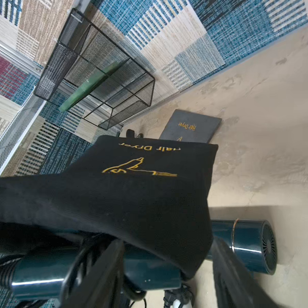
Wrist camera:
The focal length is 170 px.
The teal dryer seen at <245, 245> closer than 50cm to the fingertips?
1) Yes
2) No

1)

